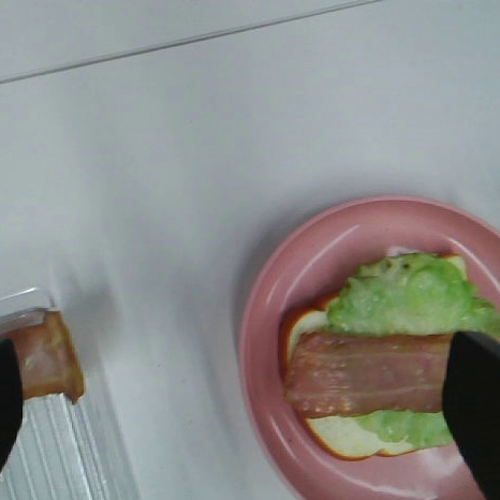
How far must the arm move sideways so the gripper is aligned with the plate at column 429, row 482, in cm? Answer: 12 cm to the right.
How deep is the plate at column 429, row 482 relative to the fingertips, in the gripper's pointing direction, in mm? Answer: 153 mm.
